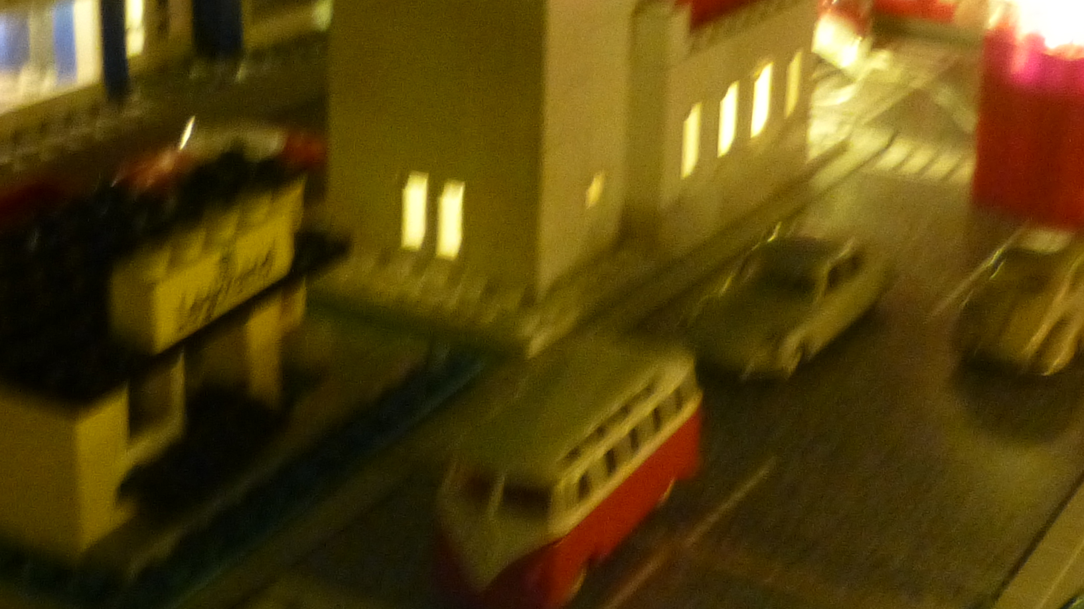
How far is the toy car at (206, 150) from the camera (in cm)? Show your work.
Endpoints: (122, 164), (326, 142)
Real size ≈ 4.4 cm
Apparent size = √((326 - 122)² + (164 - 142)²) = 205 px
Focal length ≈ 1990 px
Depth = focal length · real size / apparent size = 1990 · 4.4 / 205 = 42.7 cm
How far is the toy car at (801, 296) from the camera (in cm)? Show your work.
Endpoints: (709, 365), (859, 241)
Real size ≈ 3.7 cm
Apparent size = √((859 - 709)² + (365 - 241)²) = 195 px
Depth = focal length · real size / apparent size = 1990 · 3.7 / 195 = 37.8 cm
